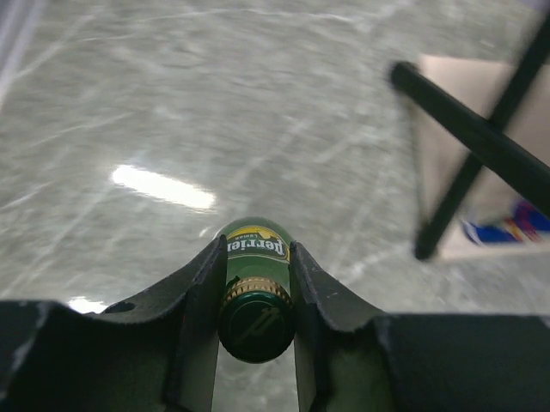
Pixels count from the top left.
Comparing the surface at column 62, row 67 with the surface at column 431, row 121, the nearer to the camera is the surface at column 62, row 67.
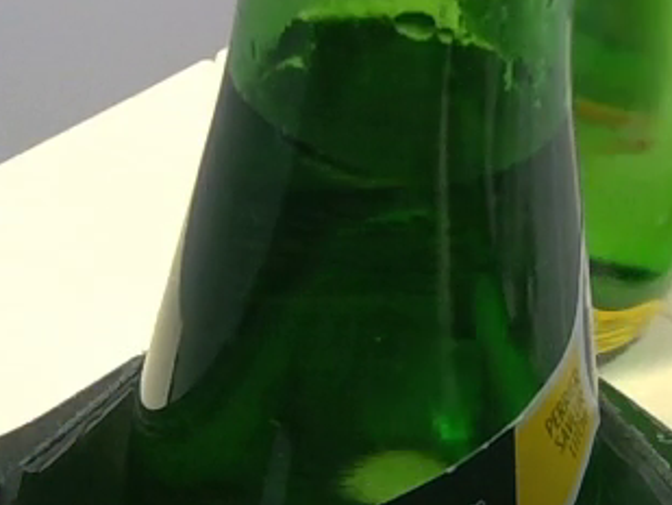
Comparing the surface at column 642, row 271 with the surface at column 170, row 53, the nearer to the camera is the surface at column 642, row 271.
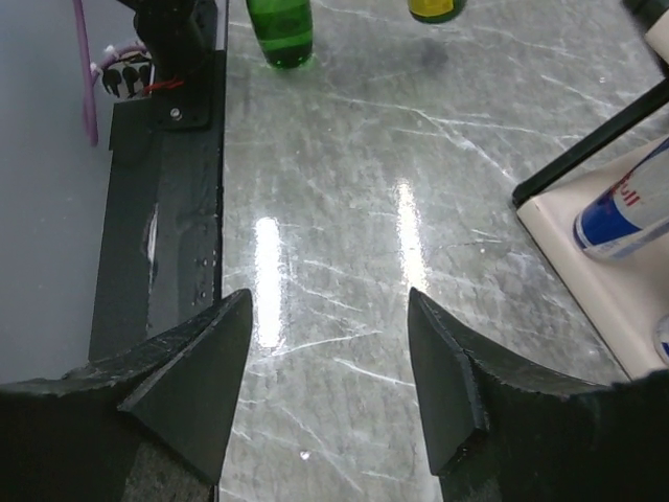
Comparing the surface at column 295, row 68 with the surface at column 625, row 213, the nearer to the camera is the surface at column 625, row 213.
